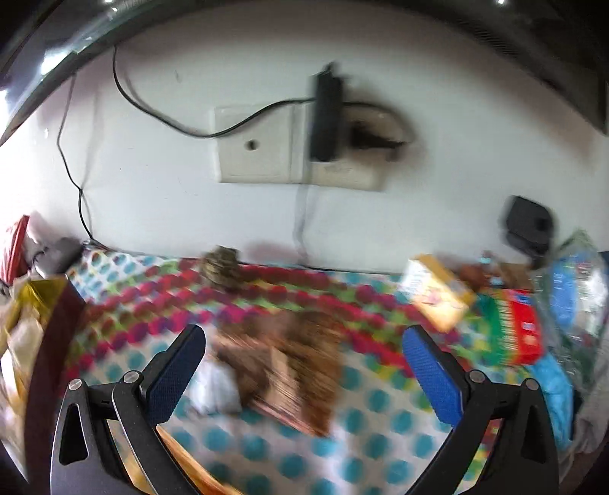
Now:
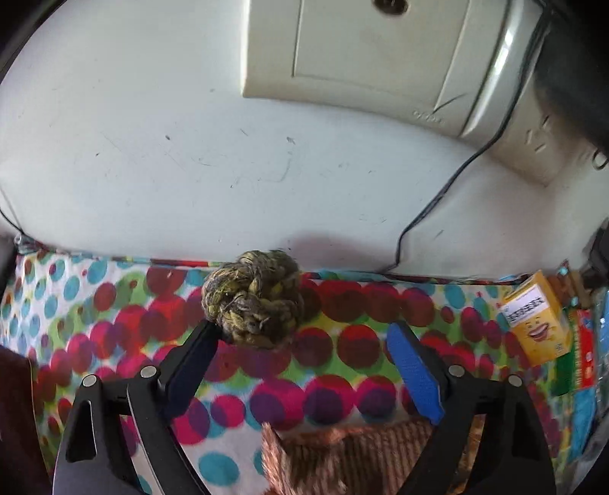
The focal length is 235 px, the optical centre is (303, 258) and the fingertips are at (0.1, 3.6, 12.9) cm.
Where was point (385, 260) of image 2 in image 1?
[298, 255]
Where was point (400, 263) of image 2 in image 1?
[309, 257]
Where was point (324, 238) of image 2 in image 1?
[262, 242]
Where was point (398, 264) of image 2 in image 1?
[307, 258]
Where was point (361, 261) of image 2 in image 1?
[285, 256]
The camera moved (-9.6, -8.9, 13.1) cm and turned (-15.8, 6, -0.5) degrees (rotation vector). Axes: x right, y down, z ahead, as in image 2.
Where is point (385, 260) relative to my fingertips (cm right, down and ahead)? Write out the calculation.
In image 1: (298, 255)
Lens distortion: small
Corrected for the turn = (298, 255) rotated by (15.8, -6, 0.5) degrees = (273, 188)
Shift in x = 273 − 385 = -112 px
Pixels from centre = 273 − 303 = -30 px
Depth = (focal length × move right − pixels from centre × move ahead) ÷ shift = (235 × (-9.6) − (-30) × 13.1) ÷ (-112) = (-2256 − (-393)) ÷ (-112) = -1863 ÷ (-112) = 16.6 cm
Right of the camera ≈ 6.1 cm
Down from the camera ≈ 0.1 cm
From the fingertips = (right, down, depth) − fingertips = (6.1, 0.1, 16.6) − (0.1, 3.6, 12.9) = (6.0, -3.5, 3.7) cm
If I closed now, would that point be between the fingertips? no
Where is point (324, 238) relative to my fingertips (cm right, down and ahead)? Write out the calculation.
In image 1: (262, 242)
Lens distortion: small
Corrected for the turn = (262, 242) rotated by (15.8, -6, 0.5) degrees = (233, 172)
Shift in x = 233 − 324 = -91 px
Pixels from centre = 233 − 303 = -70 px
Depth = (focal length × move right − pixels from centre × move ahead) ÷ shift = (235 × (-9.6) − (-70) × 13.1) ÷ (-91) = (-2256 − (-917)) ÷ (-91) = -1339 ÷ (-91) = 14.7 cm
Right of the camera = (x − centre x) × depth ÷ focal length = (324 − 303) × 14.7 ÷ 235 = 1.3 cm
Down from the camera = (y − centre y) × depth ÷ focal length = (238 − 258) × 14.7 ÷ 235 = -1.3 cm
From the fingertips = (right, down, depth) − fingertips = (1.3, -1.3, 14.7) − (0.1, 3.6, 12.9) = (1.2, -4.9, 1.8) cm
If I closed now, would that point be between the fingertips? no
